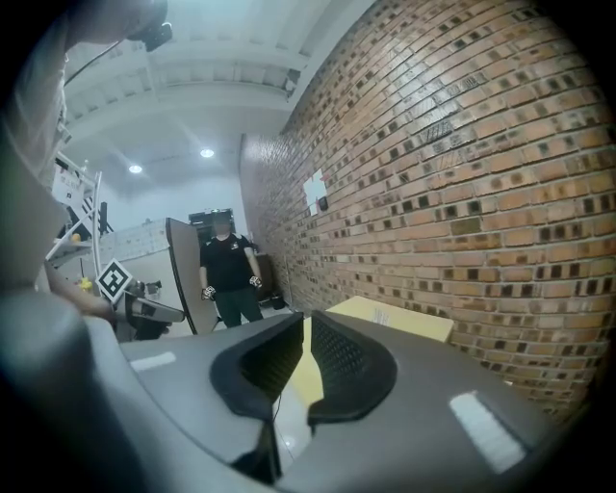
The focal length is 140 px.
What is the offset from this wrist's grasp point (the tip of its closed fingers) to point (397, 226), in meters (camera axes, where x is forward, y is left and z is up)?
(0.519, -0.422, 0.122)

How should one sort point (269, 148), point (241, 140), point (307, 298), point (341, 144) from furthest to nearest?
point (241, 140)
point (269, 148)
point (307, 298)
point (341, 144)

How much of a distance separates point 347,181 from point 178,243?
222.6 cm

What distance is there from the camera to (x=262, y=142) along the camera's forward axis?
2.171 m

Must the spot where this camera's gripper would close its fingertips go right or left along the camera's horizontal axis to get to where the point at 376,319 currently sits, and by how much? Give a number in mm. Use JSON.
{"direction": "right", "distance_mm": 259}

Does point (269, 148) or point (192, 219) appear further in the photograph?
point (192, 219)

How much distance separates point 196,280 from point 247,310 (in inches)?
55.29

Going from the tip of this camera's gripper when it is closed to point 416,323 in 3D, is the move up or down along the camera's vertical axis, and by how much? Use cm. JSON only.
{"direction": "down", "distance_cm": 30.1}

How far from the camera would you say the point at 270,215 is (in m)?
2.372

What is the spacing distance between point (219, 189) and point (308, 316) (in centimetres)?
552.0

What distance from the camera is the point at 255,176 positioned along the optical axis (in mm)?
2921

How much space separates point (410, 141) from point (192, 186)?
6399 mm

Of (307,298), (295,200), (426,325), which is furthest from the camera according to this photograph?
(307,298)

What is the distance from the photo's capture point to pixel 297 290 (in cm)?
192.3

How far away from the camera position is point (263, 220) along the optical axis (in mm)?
2920

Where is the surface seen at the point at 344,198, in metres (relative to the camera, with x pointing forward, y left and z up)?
(0.891, -0.222, 0.271)

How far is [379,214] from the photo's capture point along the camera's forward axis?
69.5cm

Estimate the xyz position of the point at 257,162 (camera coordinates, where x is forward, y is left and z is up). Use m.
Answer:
(2.623, 1.034, 1.588)

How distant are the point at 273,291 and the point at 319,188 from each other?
2.333 meters

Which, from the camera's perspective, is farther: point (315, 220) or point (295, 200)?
point (295, 200)

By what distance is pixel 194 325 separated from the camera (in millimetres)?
1483

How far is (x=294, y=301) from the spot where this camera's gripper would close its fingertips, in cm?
226.5

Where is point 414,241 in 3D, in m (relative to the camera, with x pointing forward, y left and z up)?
(0.561, -0.464, 0.001)

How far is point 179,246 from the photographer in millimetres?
1630

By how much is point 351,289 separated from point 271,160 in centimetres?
193.6

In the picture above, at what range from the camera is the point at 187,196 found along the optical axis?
4.348 m

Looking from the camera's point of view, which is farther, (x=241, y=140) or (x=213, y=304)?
(x=241, y=140)
